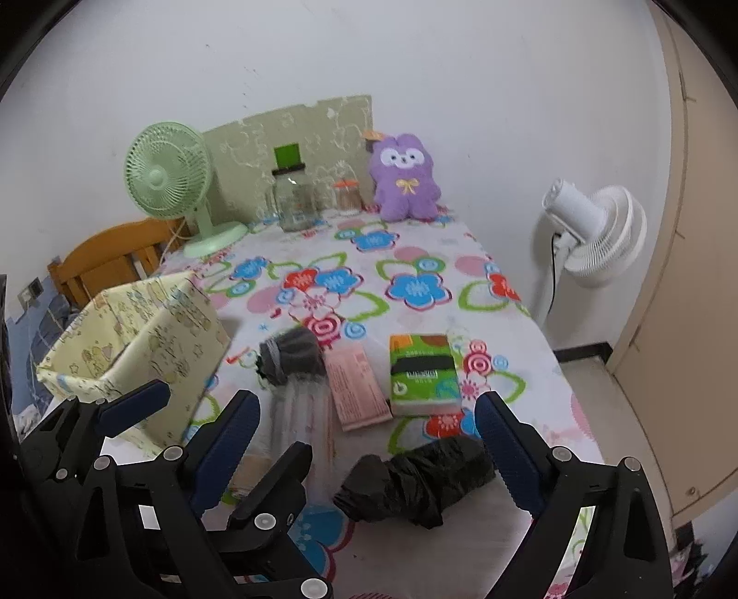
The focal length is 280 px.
[INFO] the spot at pixel (333, 528) distance from viewpoint (millimeters): 144
[INFO] nearest to cam (the spot at pixel (574, 199)|the spot at pixel (358, 505)): spot at pixel (358, 505)
[INFO] the spot at pixel (572, 472) camera distance (millimeters): 55
[INFO] range delta the spot at pixel (604, 308) minus the spot at pixel (147, 305) (millimeters): 603
[INFO] distance from camera to the spot at pixel (344, 361) (millimeters): 251
